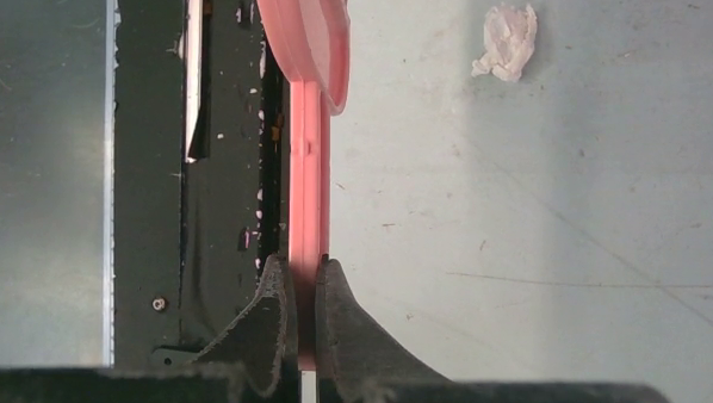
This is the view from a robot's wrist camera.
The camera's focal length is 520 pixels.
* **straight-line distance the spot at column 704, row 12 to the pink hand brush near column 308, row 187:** 27 cm
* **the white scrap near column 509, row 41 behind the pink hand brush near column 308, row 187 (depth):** 16 cm
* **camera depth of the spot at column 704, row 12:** 29 cm
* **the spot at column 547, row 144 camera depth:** 31 cm
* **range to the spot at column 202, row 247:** 36 cm
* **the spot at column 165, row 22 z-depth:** 36 cm
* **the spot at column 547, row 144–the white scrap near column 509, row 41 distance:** 6 cm
